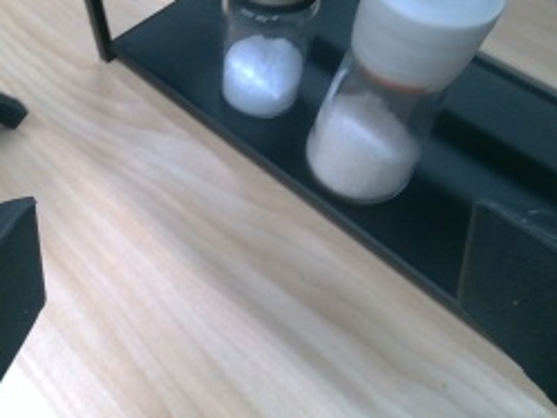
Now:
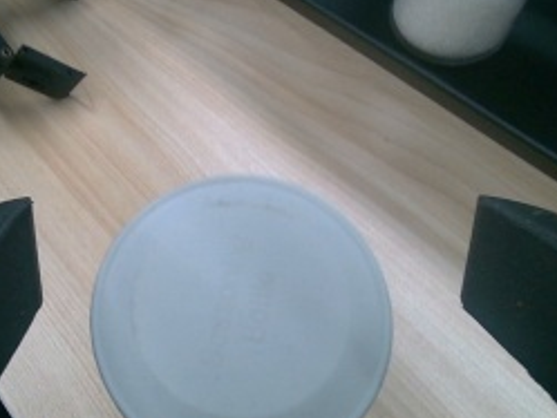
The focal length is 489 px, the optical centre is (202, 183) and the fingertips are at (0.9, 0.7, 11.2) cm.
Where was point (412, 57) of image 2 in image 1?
[326, 195]
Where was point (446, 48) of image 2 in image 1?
[353, 192]
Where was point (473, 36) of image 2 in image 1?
[376, 184]
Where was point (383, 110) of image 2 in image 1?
[301, 246]
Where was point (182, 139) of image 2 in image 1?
[109, 283]
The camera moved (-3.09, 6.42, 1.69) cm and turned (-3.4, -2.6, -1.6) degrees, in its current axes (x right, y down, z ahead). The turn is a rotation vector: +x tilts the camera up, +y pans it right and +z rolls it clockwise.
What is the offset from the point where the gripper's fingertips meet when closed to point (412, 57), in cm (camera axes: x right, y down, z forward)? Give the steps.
In image 1: (326, 195)
Lens distortion: small
With the camera's turn undone = (326, 195) rotated by (3.4, 2.6, 1.6) degrees = (350, 170)
Disparity in y = 170 - 57 = 113 px
Pixels from centre = 170 - 183 = -13 px
Depth = (focal length × move down - pixels from centre × move ahead) / disparity = (489 × 6.42 - (-13) × 1.69) / 113 = (3139.38 - (-21.97)) / 113 = 3161.35 / 113 = 28.0 cm
Right of the camera = (x - centre x) × depth / focal length = (412 - 202) × 28.0 / 489 = 12.0 cm
Down from the camera = (y - centre y) × depth / focal length = (57 - 183) × 28.0 / 489 = -7.2 cm
From the fingertips = (right, down, depth) - fingertips = (12.0, -7.2, 28.0) - (0.9, 0.7, 11.2) = (11.1, -7.9, 16.8) cm
If I closed now, would that point be between the fingertips? no
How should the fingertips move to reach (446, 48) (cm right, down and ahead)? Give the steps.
In image 1: (353, 192)
Lens distortion: small
With the camera's turn undone = (353, 192) rotated by (3.4, 2.6, 1.6) degrees = (378, 167)
Disparity in y = 167 - 48 = 119 px
Pixels from centre = 167 - 183 = -16 px
Depth = (focal length × move down - pixels from centre × move ahead) / disparity = (489 × 6.42 - (-16) × 1.69) / 119 = (3139.38 - (-27.04)) / 119 = 3166.42 / 119 = 26.6 cm
Right of the camera = (x - centre x) × depth / focal length = (446 - 202) × 26.6 / 489 = 13.3 cm
Down from the camera = (y - centre y) × depth / focal length = (48 - 183) × 26.6 / 489 = -7.3 cm
From the fingertips = (right, down, depth) - fingertips = (13.3, -7.3, 26.6) - (0.9, 0.7, 11.2) = (12.4, -8.0, 15.4) cm
If I closed now, would that point be between the fingertips? no
